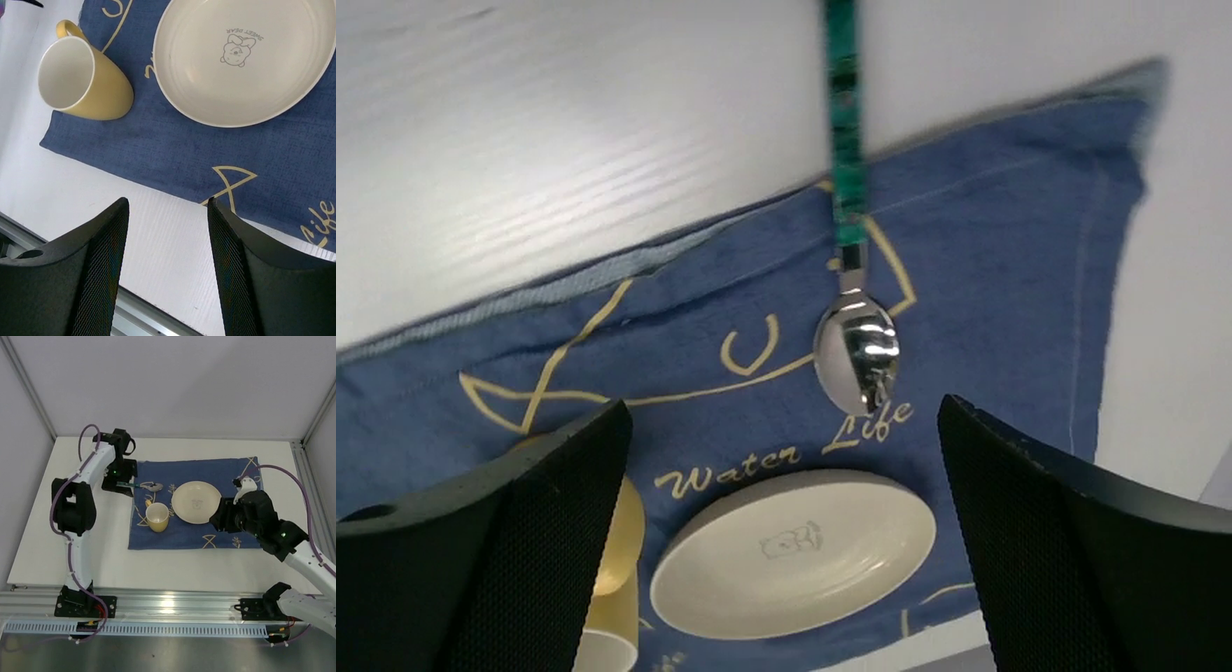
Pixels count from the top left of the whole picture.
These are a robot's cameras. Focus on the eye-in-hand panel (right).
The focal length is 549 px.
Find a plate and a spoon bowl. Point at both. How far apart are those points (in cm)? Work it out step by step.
Plate: pixel (797, 553), depth ≈ 40.4 cm
Spoon bowl: pixel (857, 355), depth ≈ 26.0 cm
Gap across the image ≈ 15.3 cm
Depth gap = 40.4 - 26.0 = 14.4 cm
Straight-line distance = √(gap across the image² + depth gap²) = √(15.3² + 14.4²) = 21.0 cm
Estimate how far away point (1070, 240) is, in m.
0.26
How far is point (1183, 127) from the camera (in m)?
0.23
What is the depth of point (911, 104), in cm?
20.3
